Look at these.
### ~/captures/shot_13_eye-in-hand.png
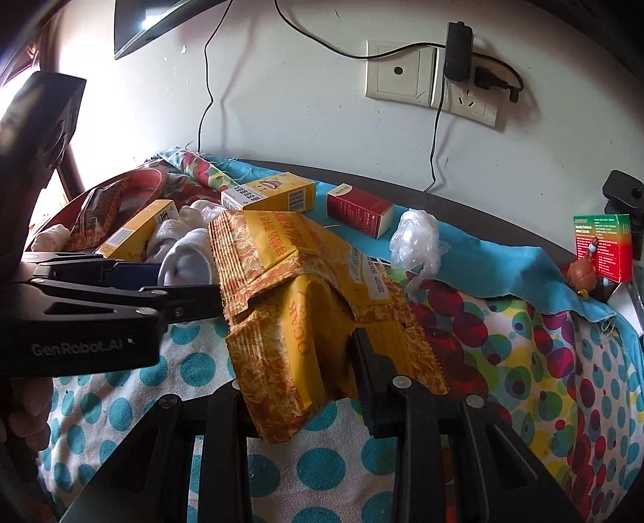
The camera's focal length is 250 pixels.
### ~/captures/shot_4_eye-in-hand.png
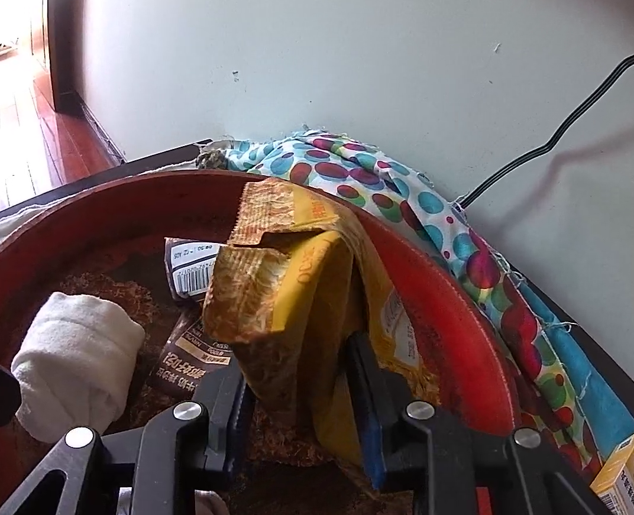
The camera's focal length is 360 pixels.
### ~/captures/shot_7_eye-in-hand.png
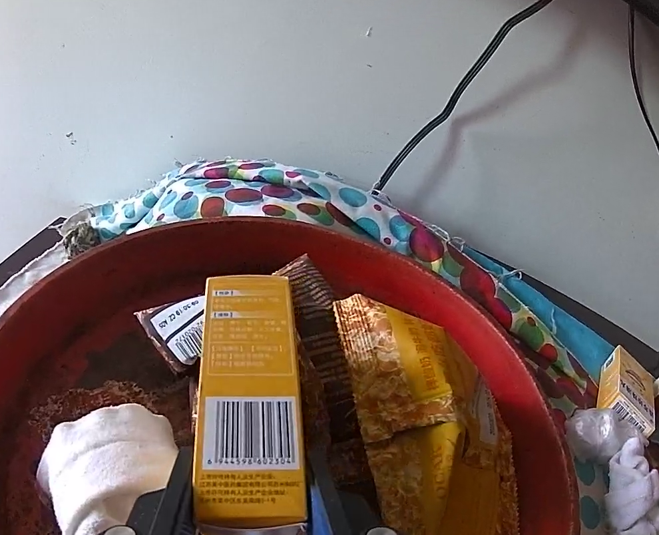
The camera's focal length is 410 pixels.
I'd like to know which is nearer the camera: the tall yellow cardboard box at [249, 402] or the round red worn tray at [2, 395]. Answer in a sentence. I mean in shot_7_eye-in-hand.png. The closer one is the tall yellow cardboard box.
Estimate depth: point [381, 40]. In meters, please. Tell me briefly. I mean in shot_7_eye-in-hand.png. Looks like 0.340 m.
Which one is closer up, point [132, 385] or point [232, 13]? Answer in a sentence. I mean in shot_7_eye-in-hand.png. Point [132, 385] sits closer.
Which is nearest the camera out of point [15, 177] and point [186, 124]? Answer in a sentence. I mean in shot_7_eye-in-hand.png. I'd say point [186, 124].
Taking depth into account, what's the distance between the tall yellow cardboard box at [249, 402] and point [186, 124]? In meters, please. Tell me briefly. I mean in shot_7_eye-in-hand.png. About 0.406 m.
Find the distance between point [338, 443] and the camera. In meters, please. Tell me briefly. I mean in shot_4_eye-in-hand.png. Roughly 0.100 m.
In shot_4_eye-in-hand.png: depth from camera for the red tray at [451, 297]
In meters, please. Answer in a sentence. The red tray at [451, 297] sits about 0.228 m away.
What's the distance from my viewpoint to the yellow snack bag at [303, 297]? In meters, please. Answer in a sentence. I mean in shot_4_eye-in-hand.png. I'd estimate 0.085 m.
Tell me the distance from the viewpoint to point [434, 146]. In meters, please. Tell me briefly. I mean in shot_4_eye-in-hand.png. Roughly 0.357 m from the viewpoint.
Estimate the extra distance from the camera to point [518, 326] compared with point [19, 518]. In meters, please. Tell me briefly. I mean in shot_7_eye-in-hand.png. Close to 0.190 m.
